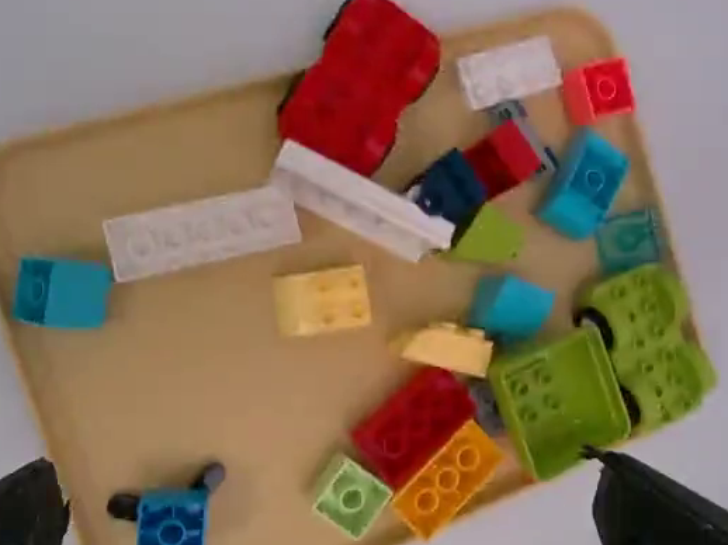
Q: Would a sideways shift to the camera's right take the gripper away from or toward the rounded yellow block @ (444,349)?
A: Toward.
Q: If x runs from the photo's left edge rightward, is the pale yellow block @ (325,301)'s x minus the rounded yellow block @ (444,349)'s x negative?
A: Yes.
